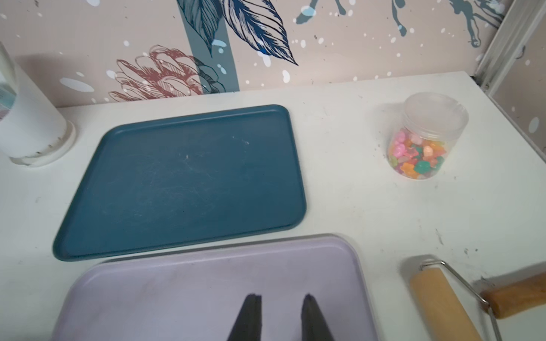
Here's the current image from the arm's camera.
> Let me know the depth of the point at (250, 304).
87 mm from the camera.
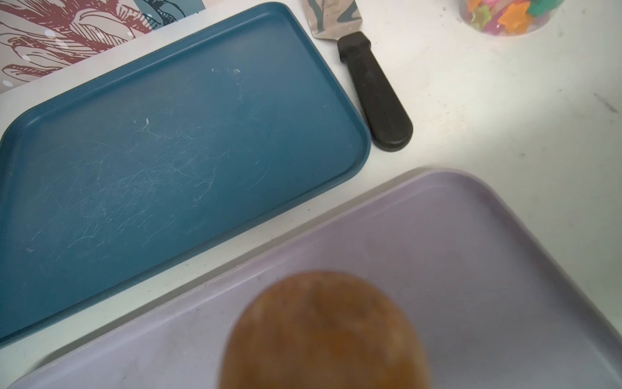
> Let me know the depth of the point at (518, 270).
138 mm from the camera.
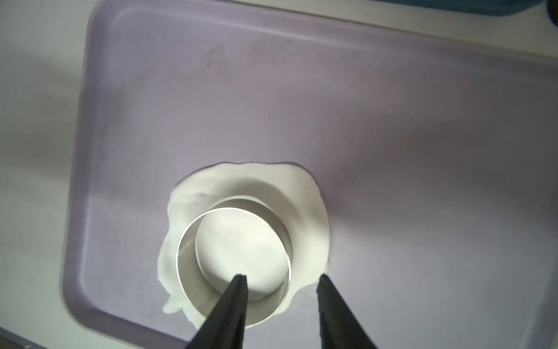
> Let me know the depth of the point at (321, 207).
151 mm from the camera.
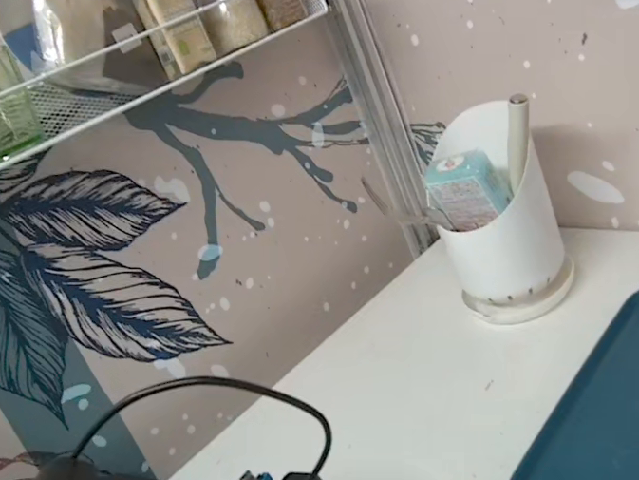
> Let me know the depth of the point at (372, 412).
606 mm from the camera.
